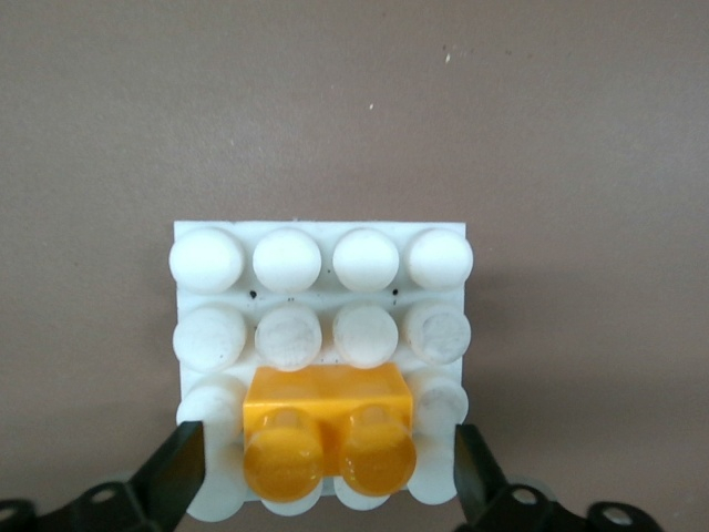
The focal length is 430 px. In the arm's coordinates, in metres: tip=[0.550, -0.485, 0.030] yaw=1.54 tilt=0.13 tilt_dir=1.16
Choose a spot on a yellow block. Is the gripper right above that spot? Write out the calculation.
Yellow block: pixel (326, 415)
Spot straight below the gripper: (331, 433)
Error right in the image ≈ -0.002 m
Error up in the image ≈ 0.010 m
Image right, in the arm's axes = (cos(yaw), sin(yaw)) = (cos(1.54), sin(1.54)) = (0.031, 1.000)
Image up, in the arm's axes = (-sin(yaw), cos(yaw)) = (-1.000, 0.031)
Move = error right × image right + error up × image up = -0.002 × (0.031, 1.000) + 0.010 × (-1.000, 0.031) = (-0.010, -0.002) m
Target = tip + move = (0.550, -0.485) + (-0.010, -0.002) = (0.540, -0.487) m
Length of the move = √((-0.010)² + (-0.002)²) = 0.010 m
Lined up (within 0.02 m)? 0.010 < 0.02, so yes
